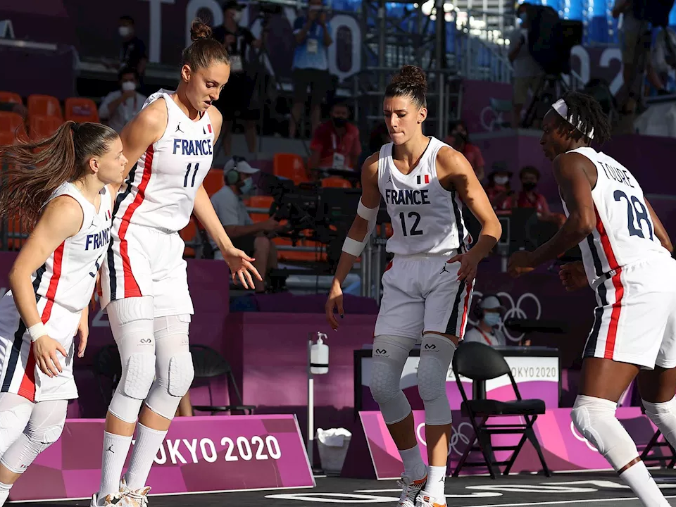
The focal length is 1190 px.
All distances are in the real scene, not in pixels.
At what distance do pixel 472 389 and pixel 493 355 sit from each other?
38.9 inches

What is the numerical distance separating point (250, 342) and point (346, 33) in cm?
1067

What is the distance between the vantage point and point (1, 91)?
16.4 meters

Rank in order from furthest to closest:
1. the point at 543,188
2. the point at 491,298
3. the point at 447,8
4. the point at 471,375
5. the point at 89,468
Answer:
the point at 447,8 > the point at 543,188 > the point at 491,298 > the point at 471,375 > the point at 89,468

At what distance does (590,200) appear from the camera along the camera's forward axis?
534 centimetres

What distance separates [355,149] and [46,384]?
10573 mm

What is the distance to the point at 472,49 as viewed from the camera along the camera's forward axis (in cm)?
2295

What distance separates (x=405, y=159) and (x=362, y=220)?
1.58 ft

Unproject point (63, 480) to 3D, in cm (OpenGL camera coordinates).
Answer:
(-168, -138, -725)

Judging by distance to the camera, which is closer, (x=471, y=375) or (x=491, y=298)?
(x=471, y=375)

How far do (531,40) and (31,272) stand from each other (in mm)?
14939

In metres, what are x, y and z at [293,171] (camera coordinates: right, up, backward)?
(-0.62, 1.14, -16.54)

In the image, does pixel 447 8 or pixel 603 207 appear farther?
pixel 447 8

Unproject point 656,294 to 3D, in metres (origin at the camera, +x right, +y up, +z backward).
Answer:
(1.42, -0.18, -5.35)

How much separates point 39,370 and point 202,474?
9.48ft

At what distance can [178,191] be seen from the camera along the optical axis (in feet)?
19.9

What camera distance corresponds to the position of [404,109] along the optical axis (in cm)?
633

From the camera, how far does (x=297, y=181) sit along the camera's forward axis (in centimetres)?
1592

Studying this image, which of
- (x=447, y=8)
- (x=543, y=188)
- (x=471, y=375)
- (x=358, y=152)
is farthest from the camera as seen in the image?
(x=447, y=8)

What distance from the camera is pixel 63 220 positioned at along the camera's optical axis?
5.16m

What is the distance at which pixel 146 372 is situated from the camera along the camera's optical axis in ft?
19.2

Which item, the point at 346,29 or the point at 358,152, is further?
the point at 346,29

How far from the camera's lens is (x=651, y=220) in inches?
221
